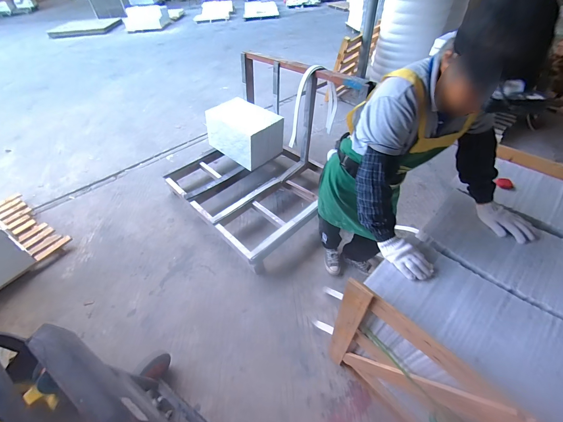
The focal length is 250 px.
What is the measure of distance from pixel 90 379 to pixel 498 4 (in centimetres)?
112.7

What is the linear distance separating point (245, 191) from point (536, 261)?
1.979 m

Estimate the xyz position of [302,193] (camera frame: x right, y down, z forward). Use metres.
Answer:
(0.161, -0.140, 1.972)

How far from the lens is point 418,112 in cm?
69.0

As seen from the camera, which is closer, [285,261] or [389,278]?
[389,278]

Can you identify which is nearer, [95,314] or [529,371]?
[529,371]

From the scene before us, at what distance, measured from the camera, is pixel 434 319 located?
725mm

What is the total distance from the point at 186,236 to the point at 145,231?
1.213ft

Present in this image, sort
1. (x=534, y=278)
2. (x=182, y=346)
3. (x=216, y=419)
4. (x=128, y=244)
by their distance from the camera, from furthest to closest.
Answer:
(x=128, y=244) > (x=182, y=346) > (x=216, y=419) > (x=534, y=278)

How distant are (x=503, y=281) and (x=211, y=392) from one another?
1.341 metres

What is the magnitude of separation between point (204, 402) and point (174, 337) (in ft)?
1.250

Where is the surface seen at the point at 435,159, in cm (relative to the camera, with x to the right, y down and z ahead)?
(153.3, -51.6, 252.3)

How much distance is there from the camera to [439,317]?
2.392 ft

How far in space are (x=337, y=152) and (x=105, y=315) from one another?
169.2 centimetres

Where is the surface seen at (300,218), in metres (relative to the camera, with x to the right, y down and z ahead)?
(0.129, 0.048, 1.750)

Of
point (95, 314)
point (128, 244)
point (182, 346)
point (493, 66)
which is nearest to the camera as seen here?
point (493, 66)

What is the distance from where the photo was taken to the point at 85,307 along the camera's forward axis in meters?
1.626

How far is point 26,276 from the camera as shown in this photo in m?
1.809

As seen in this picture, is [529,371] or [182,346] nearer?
[529,371]

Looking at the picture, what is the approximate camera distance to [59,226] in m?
2.101

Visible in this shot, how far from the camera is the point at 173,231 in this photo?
1988mm

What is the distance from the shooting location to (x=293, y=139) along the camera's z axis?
80.23 inches

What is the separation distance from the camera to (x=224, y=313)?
4.924ft
